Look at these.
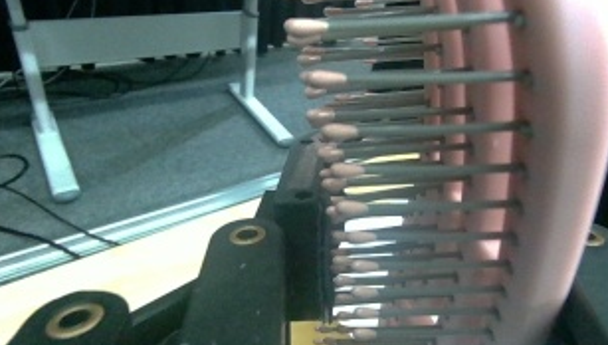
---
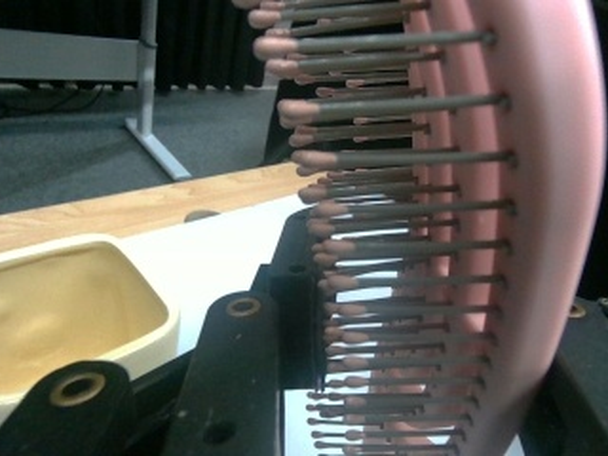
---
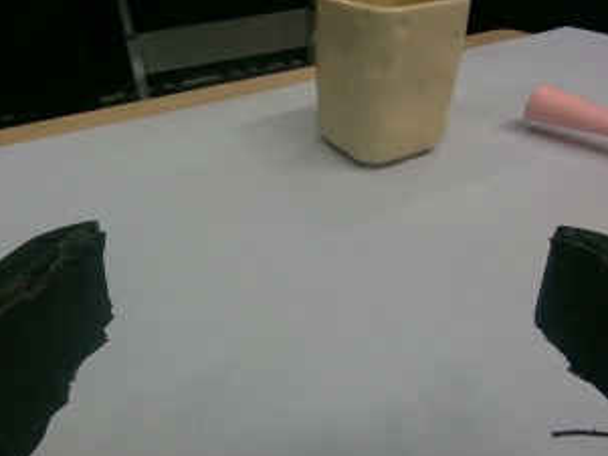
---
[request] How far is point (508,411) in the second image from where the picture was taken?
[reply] 66 mm
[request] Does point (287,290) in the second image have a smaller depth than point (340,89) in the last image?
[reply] yes
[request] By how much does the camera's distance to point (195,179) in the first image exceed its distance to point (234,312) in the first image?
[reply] 1419 mm
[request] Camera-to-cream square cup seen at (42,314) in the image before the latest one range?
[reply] 234 mm
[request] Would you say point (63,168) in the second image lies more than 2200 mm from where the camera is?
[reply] no
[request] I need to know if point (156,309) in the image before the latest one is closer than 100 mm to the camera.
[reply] no
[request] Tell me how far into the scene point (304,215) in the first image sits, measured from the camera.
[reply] 81 mm
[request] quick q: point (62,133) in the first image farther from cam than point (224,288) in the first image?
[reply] yes
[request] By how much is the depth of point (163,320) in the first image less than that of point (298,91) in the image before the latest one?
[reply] 1303 mm
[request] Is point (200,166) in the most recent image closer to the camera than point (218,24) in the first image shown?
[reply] yes
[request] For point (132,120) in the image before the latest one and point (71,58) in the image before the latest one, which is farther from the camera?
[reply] point (132,120) in the image before the latest one
